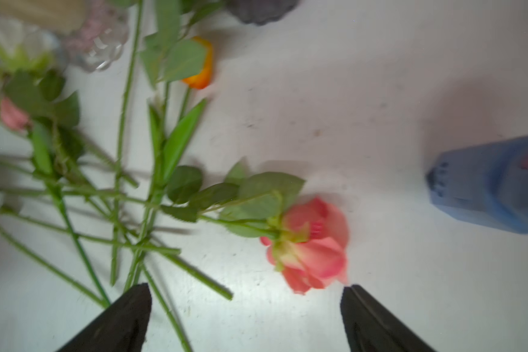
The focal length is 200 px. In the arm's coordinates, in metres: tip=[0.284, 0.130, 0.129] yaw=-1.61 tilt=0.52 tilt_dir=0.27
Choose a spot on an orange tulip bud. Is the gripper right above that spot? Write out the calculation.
Orange tulip bud: pixel (198, 81)
Spot straight below the gripper: (268, 242)
Offset right in the image ≈ -0.075 m
Offset up in the image ≈ 0.150 m
Image right, in the arm's axes = (cos(yaw), sin(yaw)) = (cos(-1.61), sin(-1.61)) = (-0.039, -0.999)
Image up, in the arm's axes = (-sin(yaw), cos(yaw)) = (0.999, -0.039)
Move = offset right * image right + offset up * image up = -0.075 * (-0.039, -0.999) + 0.150 * (0.999, -0.039) = (0.153, 0.069) m
Goal = tip + move = (0.284, 0.130) + (0.153, 0.069) = (0.437, 0.199) m
Length of the move = sqrt(0.153^2 + 0.069^2) = 0.168 m
Lined up (within 0.02 m)? 0.168 >= 0.02, so no
